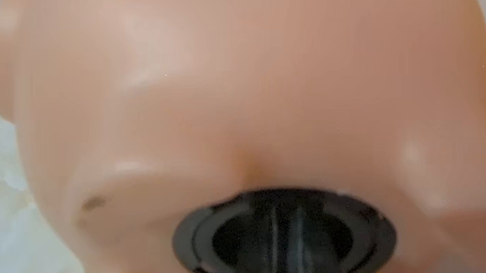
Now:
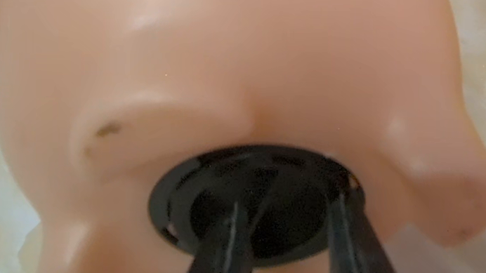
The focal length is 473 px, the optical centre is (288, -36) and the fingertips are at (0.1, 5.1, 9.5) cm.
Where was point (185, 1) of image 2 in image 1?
[163, 57]
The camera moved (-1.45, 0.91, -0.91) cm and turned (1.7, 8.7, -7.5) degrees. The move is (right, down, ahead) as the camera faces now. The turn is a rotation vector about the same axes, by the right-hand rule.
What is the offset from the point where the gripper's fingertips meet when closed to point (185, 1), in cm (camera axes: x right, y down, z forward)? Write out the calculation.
Match in image 1: (163, 57)
Lens distortion: small
Without the rotation = (163, 57) rotated by (-1.7, -8.7, 7.5) degrees = (68, 54)
Disparity in x = 68 - 185 = -117 px
Pixels from centre = 68 - 288 = -220 px
Depth = (focal length * move right - pixels from centre * move ahead) / disparity = (473 * (-1.45) - (-220) * (-0.91)) / (-117) = (-685.85 - 200.2) / (-117) = -886.05 / (-117) = 7.6 cm
Right of the camera = (x - centre x) * depth / focal length = (185 - 288) * 7.6 / 473 = -1.7 cm
Down from the camera = (y - centre y) * depth / focal length = (1 - (-36)) * 7.6 / 473 = 0.6 cm
Offset = (right, down, depth) - fingertips = (-1.7, 0.6, 7.6) - (0.1, 5.1, 9.5) = (-1.8, -4.5, -1.9) cm
Between the fingers? no
